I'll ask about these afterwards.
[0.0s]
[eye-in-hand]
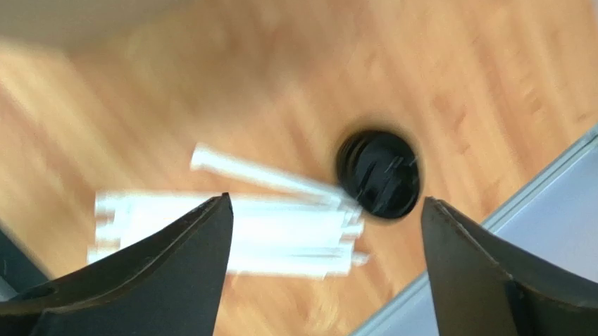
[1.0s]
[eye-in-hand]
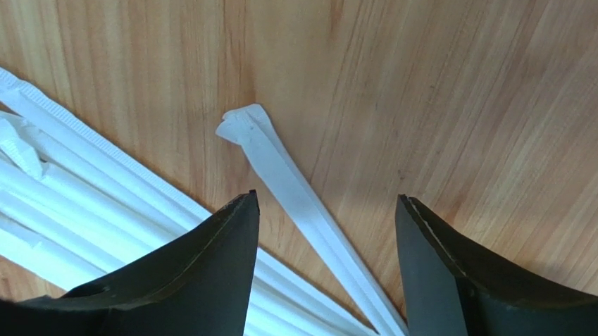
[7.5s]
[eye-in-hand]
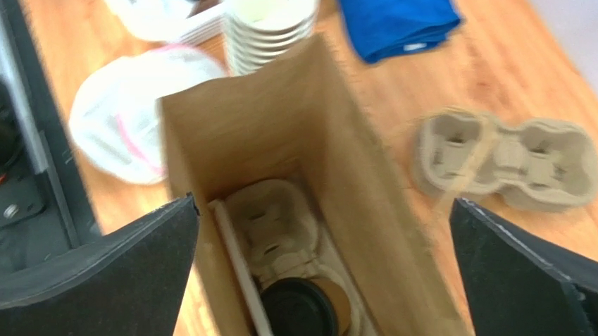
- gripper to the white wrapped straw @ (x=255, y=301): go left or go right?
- left
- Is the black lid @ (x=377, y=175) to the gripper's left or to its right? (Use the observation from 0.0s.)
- right
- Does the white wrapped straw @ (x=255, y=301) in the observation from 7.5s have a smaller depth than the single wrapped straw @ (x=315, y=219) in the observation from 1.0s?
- no
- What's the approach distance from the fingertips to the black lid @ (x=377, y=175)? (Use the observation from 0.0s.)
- ~19.9 centimetres
